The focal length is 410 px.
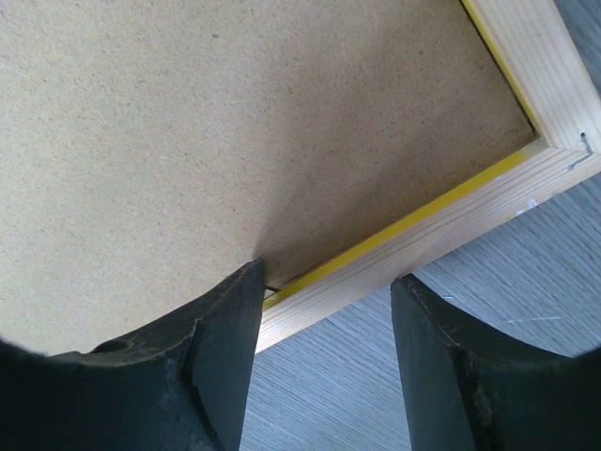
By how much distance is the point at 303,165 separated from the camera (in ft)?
0.43

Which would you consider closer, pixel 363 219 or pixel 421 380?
pixel 421 380

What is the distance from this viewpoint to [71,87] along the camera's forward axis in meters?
0.13

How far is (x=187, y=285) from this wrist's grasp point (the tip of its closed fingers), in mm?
58

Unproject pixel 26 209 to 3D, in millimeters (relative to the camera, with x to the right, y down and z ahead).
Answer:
(-102, -6, 159)

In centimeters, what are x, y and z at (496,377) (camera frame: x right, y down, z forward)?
(2.5, 1.9, 5.0)

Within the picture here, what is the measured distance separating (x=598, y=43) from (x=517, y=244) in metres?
0.07

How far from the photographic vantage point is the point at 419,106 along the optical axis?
0.381 ft

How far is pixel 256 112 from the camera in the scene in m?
0.12

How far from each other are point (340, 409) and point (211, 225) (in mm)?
124

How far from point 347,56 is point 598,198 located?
95 mm

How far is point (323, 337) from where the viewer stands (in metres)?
0.18

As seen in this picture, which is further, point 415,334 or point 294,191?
point 294,191

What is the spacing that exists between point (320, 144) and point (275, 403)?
0.488ft

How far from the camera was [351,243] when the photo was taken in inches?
5.66

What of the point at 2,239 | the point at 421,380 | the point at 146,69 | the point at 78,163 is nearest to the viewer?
the point at 421,380

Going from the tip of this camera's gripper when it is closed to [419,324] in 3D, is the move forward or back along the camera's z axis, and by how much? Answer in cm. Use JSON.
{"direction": "back", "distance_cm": 5.5}

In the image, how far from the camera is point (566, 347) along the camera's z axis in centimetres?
16.2

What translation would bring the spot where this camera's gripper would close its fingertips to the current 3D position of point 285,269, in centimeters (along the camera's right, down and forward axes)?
(-1.5, -0.1, 0.6)

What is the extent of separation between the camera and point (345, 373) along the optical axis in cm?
19.3

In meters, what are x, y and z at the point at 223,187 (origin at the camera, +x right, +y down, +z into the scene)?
(-0.026, -0.013, 0.141)

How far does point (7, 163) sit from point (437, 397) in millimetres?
157

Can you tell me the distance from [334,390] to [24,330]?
14.9cm

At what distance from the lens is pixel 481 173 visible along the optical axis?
121 mm

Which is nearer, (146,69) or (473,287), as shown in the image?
(146,69)

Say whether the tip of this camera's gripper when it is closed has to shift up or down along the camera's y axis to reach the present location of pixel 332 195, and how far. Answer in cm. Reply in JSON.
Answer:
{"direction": "up", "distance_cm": 2.7}

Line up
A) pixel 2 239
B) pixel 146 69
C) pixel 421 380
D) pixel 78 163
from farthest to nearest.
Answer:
pixel 2 239 > pixel 78 163 > pixel 146 69 > pixel 421 380
